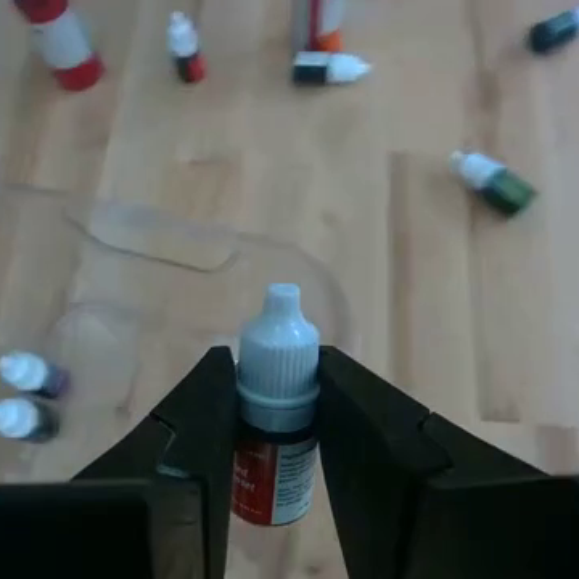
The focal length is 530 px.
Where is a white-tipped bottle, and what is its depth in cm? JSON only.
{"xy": [277, 385], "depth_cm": 9.4}
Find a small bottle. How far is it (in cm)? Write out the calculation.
Location: (505, 192)
Opposite edges: (453, 152), (525, 206)
Size in the image = sqrt((525 - 453)^2 + (206 - 152)^2) = 90 px
True size ≈ 5.3 cm
Distance = focal length * true size / size in the image = 530 * 5.3 / 90 = 31.2 cm
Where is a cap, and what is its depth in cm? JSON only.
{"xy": [13, 415], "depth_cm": 24.0}
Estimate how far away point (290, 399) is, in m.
0.10
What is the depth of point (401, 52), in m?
0.34
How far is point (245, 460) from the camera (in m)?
0.10
